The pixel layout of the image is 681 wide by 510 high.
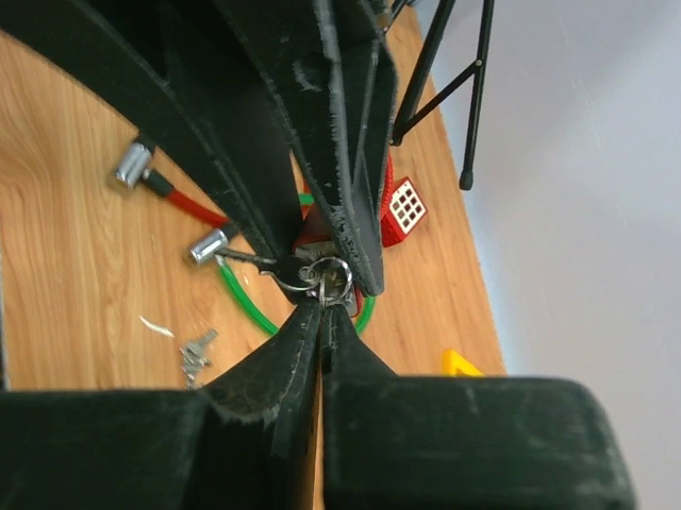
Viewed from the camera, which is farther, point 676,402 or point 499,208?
point 499,208

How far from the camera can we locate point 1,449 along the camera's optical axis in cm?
3.2

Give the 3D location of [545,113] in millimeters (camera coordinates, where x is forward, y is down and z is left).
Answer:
(755, -237, -342)

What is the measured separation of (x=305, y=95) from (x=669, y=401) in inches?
29.98

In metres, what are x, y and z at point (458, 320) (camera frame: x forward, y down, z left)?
(0.729, 0.104, -0.188)

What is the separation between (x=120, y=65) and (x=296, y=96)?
0.04 metres

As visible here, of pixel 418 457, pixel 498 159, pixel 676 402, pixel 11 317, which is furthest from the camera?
pixel 498 159

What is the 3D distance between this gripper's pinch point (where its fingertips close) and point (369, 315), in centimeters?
44.0

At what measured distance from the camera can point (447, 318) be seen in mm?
708

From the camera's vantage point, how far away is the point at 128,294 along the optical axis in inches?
15.36

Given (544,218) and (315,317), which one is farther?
(544,218)

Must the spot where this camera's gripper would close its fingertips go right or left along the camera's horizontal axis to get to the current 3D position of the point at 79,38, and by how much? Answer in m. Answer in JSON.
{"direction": "left", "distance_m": 0.047}

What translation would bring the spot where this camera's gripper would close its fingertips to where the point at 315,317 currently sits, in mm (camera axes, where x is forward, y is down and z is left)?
(-27, 0, 1)

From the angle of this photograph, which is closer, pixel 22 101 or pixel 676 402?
pixel 22 101

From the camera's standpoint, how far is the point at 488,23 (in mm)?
527

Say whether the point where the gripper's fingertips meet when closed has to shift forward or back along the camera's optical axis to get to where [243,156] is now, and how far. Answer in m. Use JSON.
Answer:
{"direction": "back", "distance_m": 0.021}

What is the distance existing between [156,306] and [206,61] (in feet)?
1.07

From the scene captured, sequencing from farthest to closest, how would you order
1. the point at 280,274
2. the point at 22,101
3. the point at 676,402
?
the point at 676,402, the point at 22,101, the point at 280,274

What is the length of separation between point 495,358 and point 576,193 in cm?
30.2

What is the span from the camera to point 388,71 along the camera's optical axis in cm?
14.9

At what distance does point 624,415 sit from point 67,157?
794 millimetres

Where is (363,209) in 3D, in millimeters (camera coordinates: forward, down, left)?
(138, -14, -7)

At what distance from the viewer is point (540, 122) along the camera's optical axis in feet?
2.50

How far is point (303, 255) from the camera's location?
144 millimetres

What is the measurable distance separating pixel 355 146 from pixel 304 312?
48 millimetres

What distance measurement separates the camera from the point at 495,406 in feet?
0.11

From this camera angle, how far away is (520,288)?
79.0cm
